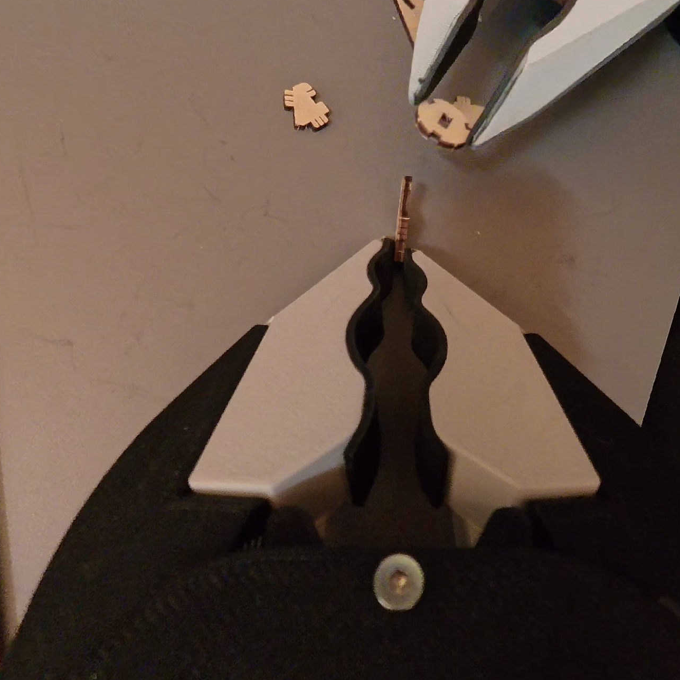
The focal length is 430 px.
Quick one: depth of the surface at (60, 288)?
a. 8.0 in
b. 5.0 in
b.
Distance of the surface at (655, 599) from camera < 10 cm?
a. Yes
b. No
a.
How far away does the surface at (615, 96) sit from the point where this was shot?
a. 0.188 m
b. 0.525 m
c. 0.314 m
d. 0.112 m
a.
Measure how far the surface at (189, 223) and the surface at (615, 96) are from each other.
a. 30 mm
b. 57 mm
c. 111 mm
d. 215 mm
d.
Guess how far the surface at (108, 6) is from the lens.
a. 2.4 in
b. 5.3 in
b.
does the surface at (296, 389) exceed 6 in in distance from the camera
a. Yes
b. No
b.
